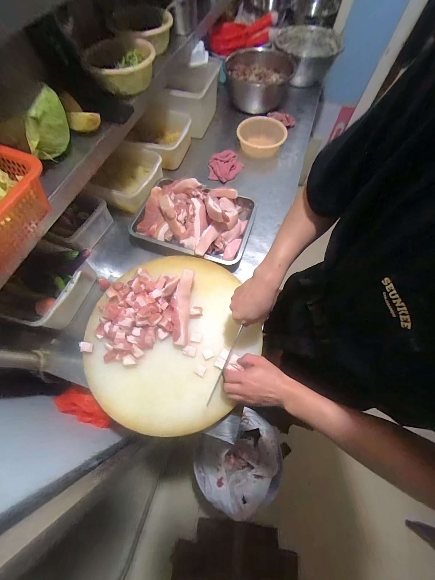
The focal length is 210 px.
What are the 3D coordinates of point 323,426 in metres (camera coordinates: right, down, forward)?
(0.176, 0.227, 0.353)

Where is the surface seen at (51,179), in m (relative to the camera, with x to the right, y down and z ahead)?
(-0.349, -0.233, 0.447)

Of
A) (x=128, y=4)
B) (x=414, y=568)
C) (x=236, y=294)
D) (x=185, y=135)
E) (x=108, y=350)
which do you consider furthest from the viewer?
(x=414, y=568)

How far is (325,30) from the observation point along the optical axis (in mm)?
1093

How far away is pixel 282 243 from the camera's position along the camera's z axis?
37.4 centimetres

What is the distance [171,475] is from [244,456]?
0.509 m

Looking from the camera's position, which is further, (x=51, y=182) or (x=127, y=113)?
(x=127, y=113)

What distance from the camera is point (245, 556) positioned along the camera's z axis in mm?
980

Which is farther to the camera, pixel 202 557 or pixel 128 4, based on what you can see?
pixel 202 557

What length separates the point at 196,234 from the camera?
2.015 ft

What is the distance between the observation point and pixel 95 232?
0.640 m

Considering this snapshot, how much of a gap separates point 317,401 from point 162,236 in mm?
561

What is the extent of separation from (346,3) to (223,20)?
61.7cm

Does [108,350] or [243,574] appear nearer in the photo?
[108,350]

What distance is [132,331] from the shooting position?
0.491 m

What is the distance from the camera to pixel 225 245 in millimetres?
641

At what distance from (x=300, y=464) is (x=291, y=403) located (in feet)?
3.859

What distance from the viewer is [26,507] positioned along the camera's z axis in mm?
266

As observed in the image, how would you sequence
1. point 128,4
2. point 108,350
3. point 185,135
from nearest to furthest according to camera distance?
point 108,350 < point 128,4 < point 185,135

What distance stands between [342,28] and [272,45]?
51.4 cm

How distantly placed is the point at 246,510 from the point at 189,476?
51.6 cm

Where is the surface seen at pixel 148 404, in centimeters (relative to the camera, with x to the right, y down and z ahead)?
(-14.8, 24.5, 45.7)

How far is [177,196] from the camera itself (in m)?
0.705
